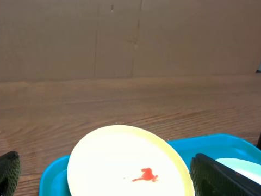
tool tip to the turquoise rectangular plastic tray at (x=228, y=144):
38.9 cm
shift to point the gripper at the pale blue-white round plate at (x=257, y=170):
26.2 cm to the right, 17.0 cm down
forward distance from the gripper tips along the gripper's axis to the pale blue-white round plate at (x=257, y=170):
14.6 cm
